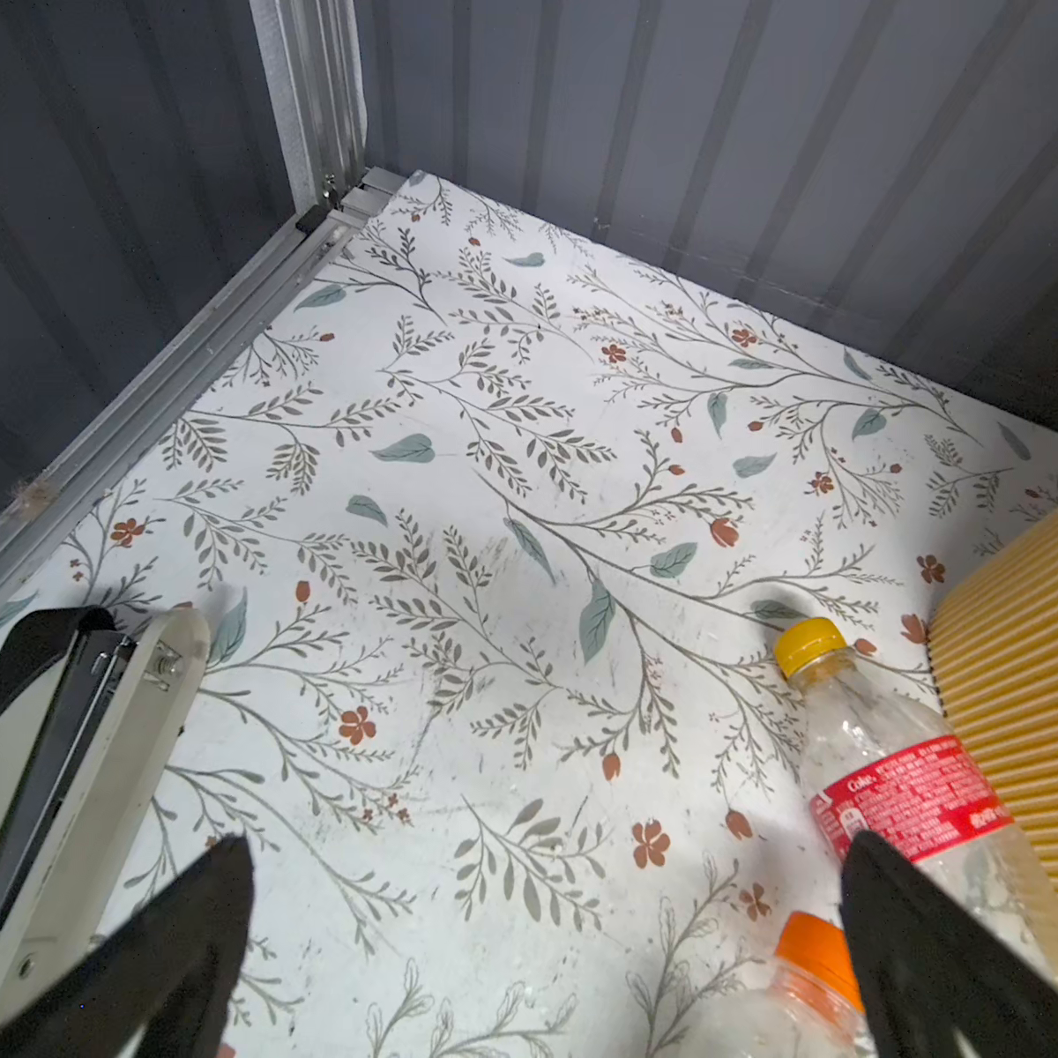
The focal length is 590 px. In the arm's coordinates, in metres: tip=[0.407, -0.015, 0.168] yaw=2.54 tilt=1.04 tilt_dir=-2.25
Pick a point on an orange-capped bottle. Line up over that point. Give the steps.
Orange-capped bottle: pixel (807, 953)
Going straight down, the gripper lands at: (485, 912)
Error right in the picture ≈ 0.103 m
Error up in the picture ≈ -0.012 m
Picture right, in the arm's axes = (cos(yaw), sin(yaw)) = (cos(2.54), sin(2.54)) = (-0.824, 0.566)
Picture up, in the arm's axes = (-sin(yaw), cos(yaw)) = (-0.566, -0.824)
Move = error right * picture right + error up * picture up = 0.103 * (-0.824, 0.566) + (-0.012) * (-0.566, -0.824) = (-0.078, 0.068) m
Target = tip + move = (0.407, -0.015) + (-0.078, 0.068) = (0.329, 0.053) m
Length of the move = sqrt((-0.078)^2 + 0.068^2) = 0.103 m
Lined up before moving (within 0.02 m)? 0.103 >= 0.02, so no
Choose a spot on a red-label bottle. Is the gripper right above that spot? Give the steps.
Red-label bottle: pixel (906, 796)
Going straight down, the gripper lands at: (485, 912)
Error right in the picture ≈ 0.145 m
Error up in the picture ≈ 0.031 m
Picture right, in the arm's axes = (cos(yaw), sin(yaw)) = (cos(2.54), sin(2.54)) = (-0.824, 0.566)
Picture up, in the arm's axes = (-sin(yaw), cos(yaw)) = (-0.566, -0.824)
Move = error right * picture right + error up * picture up = 0.145 * (-0.824, 0.566) + 0.031 * (-0.566, -0.824) = (-0.137, 0.057) m
Target = tip + move = (0.407, -0.015) + (-0.137, 0.057) = (0.270, 0.042) m
Length of the move = sqrt((-0.137)^2 + 0.057^2) = 0.148 m
Lined up (within 0.02 m)? 0.148 >= 0.02, so no
